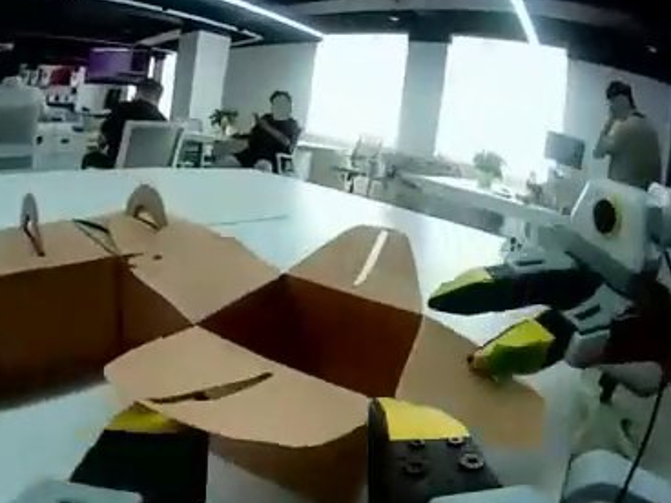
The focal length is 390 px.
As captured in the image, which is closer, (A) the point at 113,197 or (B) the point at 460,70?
(A) the point at 113,197

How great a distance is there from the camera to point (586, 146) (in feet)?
11.742

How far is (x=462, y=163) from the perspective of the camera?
441.4cm

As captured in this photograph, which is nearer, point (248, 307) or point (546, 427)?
point (248, 307)

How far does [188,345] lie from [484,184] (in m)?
3.279

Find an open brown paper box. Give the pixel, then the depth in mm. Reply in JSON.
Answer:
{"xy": [296, 312], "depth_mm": 254}

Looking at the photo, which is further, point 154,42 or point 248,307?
point 154,42

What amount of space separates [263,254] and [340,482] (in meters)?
0.377

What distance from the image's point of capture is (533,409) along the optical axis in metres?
0.178

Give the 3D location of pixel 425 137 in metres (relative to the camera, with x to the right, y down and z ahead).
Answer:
(1.166, -1.403, 4.619)

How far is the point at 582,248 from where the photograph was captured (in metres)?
0.247

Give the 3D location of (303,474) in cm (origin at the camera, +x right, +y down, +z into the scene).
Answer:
(-1.4, 12.7, 19.2)

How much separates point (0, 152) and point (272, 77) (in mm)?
4423

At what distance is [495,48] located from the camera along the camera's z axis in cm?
393.5

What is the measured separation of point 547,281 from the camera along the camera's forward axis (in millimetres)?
251

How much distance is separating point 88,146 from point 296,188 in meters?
2.294

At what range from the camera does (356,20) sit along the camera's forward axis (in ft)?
15.252

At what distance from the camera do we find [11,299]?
0.166m
